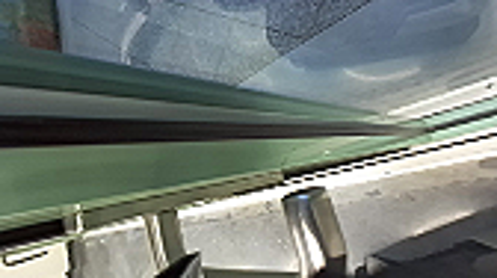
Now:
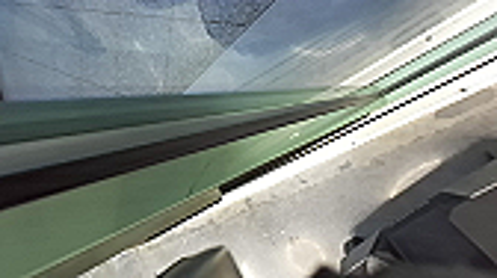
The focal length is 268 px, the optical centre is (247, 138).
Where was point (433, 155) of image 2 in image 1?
[469, 202]
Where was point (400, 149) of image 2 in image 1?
[435, 189]
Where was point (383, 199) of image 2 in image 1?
[406, 234]
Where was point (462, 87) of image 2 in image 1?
out of view
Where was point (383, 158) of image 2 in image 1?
[415, 194]
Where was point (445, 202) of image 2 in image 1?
[471, 250]
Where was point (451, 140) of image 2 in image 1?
[491, 192]
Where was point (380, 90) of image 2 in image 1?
[428, 126]
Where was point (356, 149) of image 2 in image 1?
[388, 179]
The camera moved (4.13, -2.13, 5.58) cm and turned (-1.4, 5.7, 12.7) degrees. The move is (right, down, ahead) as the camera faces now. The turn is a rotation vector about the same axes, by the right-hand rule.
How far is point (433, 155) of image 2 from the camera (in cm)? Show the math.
Match in image 1: (469, 202)
Lens distortion: small
With the camera's turn undone = (469, 202) rotated by (1.4, -5.7, -12.7) degrees = (434, 147)
Parallax in y = 147 - 155 = -8 px, too small to triangulate
Estimated depth ≈ 89.9 cm
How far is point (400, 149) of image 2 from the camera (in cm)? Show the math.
Match in image 1: (435, 189)
Lens distortion: small
With the camera's turn undone = (435, 189) rotated by (1.4, -5.7, -12.7) degrees = (403, 142)
Parallax in y = 142 - 149 = -7 px, too small to triangulate
Estimated depth ≈ 95.5 cm
